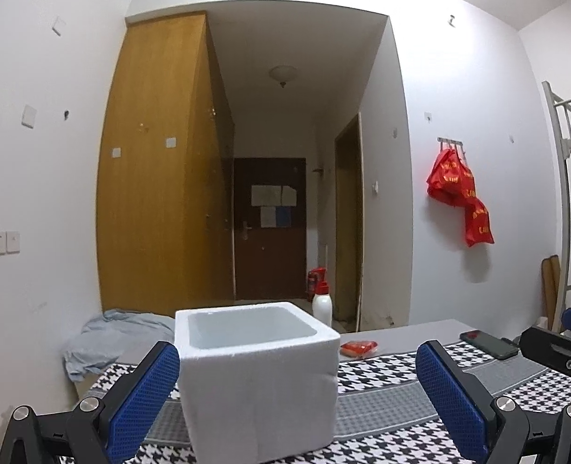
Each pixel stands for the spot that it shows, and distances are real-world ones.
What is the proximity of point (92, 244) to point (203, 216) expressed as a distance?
859mm

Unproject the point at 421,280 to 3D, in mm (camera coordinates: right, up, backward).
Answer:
(789, -272, -1511)

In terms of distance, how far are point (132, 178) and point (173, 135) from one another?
344 mm

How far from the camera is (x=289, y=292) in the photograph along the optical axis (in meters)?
4.107

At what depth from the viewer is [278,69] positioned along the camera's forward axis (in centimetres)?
243.4

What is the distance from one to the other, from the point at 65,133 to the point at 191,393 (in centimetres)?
149.8

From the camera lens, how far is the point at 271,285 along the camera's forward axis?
408.9cm

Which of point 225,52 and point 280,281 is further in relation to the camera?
point 280,281

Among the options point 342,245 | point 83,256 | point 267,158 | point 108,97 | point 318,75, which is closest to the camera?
point 83,256

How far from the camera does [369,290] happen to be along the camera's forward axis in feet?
7.036

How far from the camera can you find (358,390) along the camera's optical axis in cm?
43.1

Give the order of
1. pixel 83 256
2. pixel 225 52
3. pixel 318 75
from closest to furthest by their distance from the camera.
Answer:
pixel 83 256 < pixel 225 52 < pixel 318 75

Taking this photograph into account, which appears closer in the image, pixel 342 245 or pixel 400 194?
pixel 400 194

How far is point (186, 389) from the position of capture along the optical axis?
23.4cm

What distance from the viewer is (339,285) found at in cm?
304.2

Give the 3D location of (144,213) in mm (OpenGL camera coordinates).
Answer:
(-796, 116, -1490)

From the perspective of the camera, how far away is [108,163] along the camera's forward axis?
146.6 cm

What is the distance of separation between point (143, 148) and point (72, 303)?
0.945 meters

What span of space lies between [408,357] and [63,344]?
1.463 m

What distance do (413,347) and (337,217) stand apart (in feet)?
8.313

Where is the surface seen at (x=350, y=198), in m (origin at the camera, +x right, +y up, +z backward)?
(0.686, 0.366, -2.977)

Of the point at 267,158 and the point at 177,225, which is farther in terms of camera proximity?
the point at 267,158

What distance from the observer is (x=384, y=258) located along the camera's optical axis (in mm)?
1908
